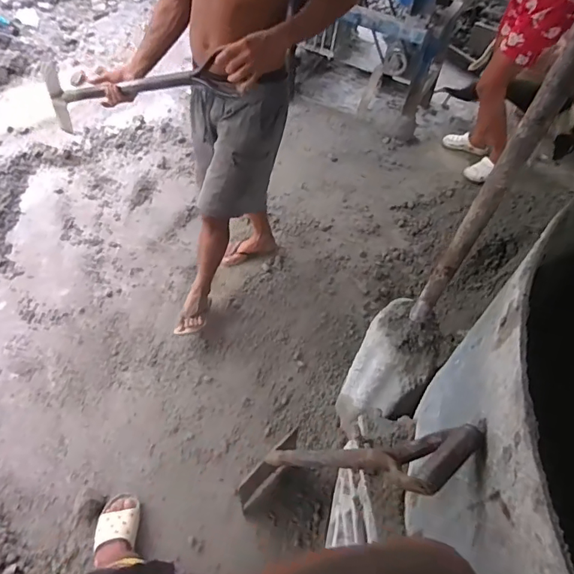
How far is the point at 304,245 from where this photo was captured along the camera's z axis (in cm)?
222.0

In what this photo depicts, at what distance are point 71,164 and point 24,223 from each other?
0.47 m

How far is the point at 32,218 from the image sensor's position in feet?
7.17

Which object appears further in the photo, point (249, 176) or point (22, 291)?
point (22, 291)

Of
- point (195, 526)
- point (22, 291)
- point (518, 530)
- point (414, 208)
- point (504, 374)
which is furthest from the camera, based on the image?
point (414, 208)

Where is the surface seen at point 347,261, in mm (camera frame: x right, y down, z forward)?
(287, -120, 2184)

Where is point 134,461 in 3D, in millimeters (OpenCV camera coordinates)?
(-491, 561, 1492)

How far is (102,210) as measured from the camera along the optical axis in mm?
2267

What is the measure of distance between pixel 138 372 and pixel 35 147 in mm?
1580

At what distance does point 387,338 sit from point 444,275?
24.1 centimetres

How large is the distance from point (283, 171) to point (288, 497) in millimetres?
1706

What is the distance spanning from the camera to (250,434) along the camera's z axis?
158.4cm

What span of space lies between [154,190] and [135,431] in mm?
1288

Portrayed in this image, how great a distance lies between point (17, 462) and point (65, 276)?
0.79 metres

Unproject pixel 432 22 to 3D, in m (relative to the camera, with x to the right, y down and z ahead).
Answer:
(0.728, -1.320, 2.311)

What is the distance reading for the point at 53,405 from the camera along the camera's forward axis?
159.5 centimetres

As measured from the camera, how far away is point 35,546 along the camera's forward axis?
1.31 metres

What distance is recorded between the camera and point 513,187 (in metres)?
2.39

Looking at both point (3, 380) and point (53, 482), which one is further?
point (3, 380)

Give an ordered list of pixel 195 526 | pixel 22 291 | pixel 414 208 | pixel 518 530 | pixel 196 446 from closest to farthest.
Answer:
pixel 518 530
pixel 195 526
pixel 196 446
pixel 22 291
pixel 414 208

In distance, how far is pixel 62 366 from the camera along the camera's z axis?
169.5 centimetres

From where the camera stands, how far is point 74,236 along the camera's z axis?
2.13 metres

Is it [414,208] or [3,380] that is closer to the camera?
[3,380]
